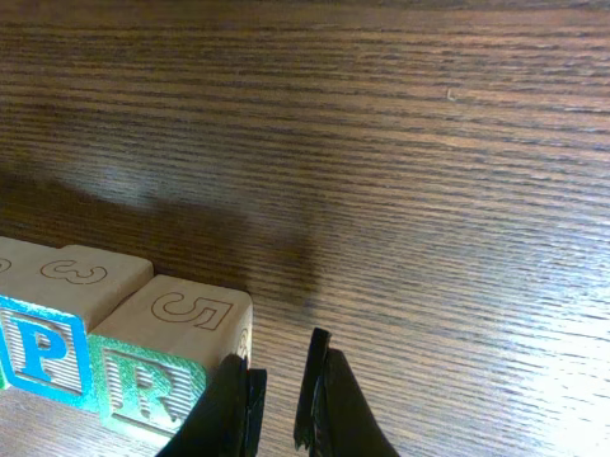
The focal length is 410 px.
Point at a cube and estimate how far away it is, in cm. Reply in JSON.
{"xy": [60, 298], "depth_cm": 9.9}
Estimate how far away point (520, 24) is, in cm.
7.4
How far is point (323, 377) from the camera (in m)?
0.078
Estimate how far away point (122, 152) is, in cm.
11.0
